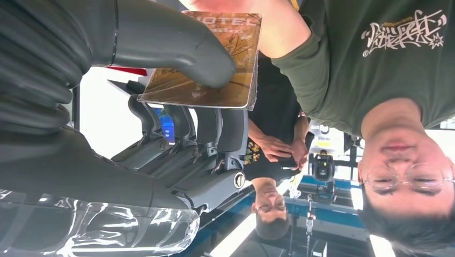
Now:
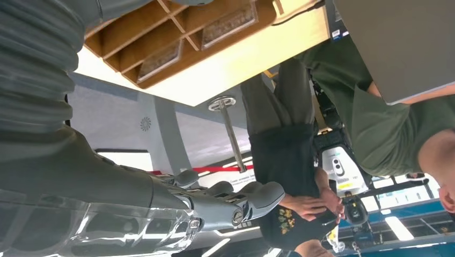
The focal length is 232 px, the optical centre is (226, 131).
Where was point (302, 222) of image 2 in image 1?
[264, 160]
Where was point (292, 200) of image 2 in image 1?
[263, 137]
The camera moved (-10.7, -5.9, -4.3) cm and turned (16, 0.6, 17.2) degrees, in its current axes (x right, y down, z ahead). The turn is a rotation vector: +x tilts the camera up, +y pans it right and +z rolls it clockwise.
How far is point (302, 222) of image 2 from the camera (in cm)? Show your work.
Match in image 1: (264, 160)
Lens distortion: small
With the camera's turn undone = (264, 160) rotated by (-16, -0.6, -17.2) degrees = (282, 215)
Disparity in x = 282 − 302 = -20 px
Pixels from centre = 282 − 226 = 56 px
Depth = (focal length × move right − pixels from centre × move ahead) / disparity = (232 × (-10.7) − 56 × (-4.3)) / (-20) = (-2482.4 − (-240.8)) / (-20) = -2241.6 / (-20) = 112.1 cm
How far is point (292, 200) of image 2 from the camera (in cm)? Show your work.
Match in image 1: (263, 137)
Lens distortion: small
With the camera's turn undone = (263, 137) rotated by (-16, -0.6, -17.2) degrees = (272, 191)
Disparity in x = 272 − 292 = -20 px
Pixels from centre = 272 − 226 = 46 px
Depth = (focal length × move right − pixels from centre × move ahead) / disparity = (232 × (-10.7) − 46 × (-4.3)) / (-20) = (-2482.4 − (-197.8)) / (-20) = -2284.6 / (-20) = 114.2 cm
